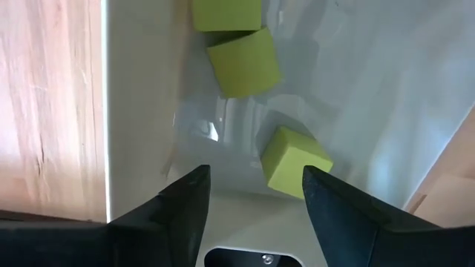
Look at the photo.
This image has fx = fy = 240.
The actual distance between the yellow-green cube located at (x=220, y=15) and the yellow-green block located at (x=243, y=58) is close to 0.024 m.
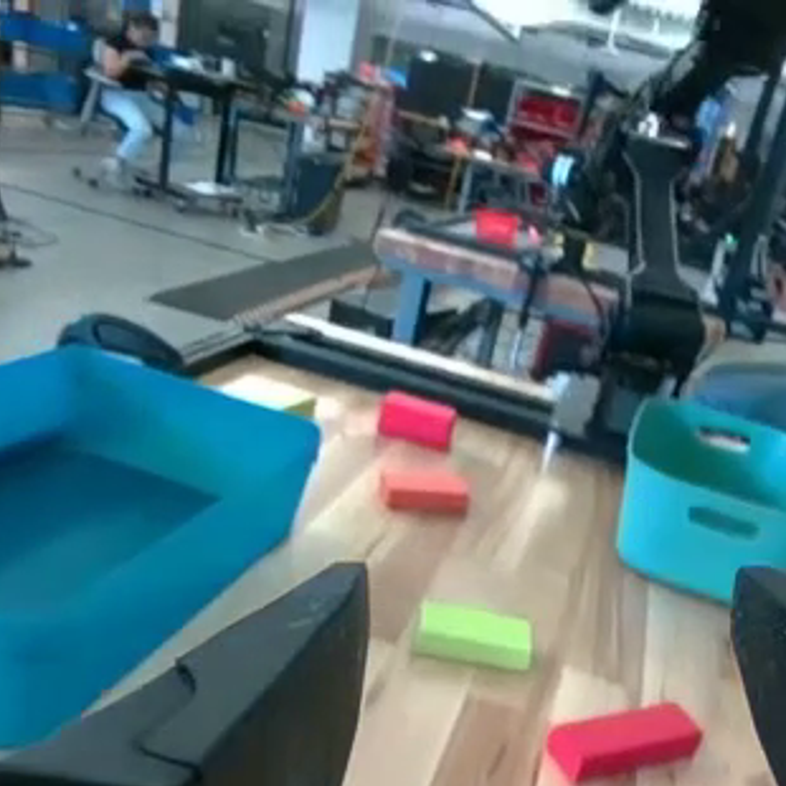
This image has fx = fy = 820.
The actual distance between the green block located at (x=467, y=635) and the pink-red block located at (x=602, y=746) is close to 0.093 m.
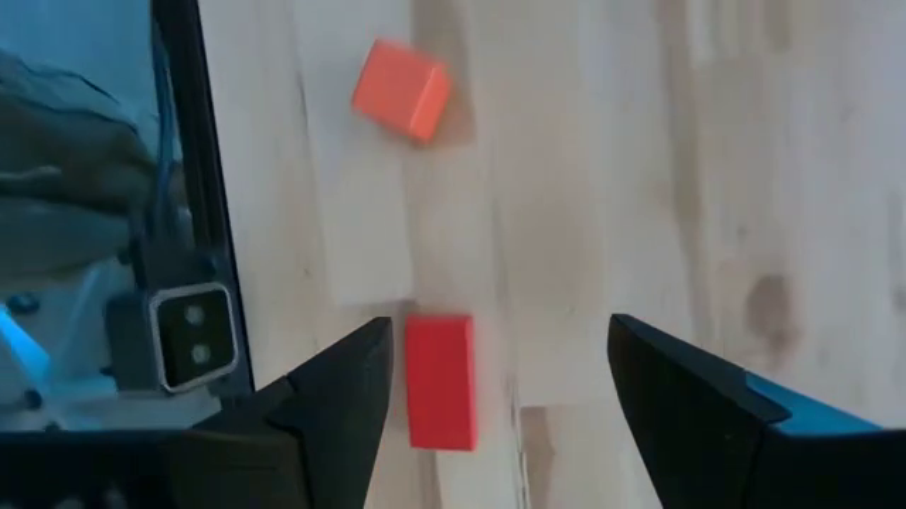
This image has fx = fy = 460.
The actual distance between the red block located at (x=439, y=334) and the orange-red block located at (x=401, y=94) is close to 0.107 m.
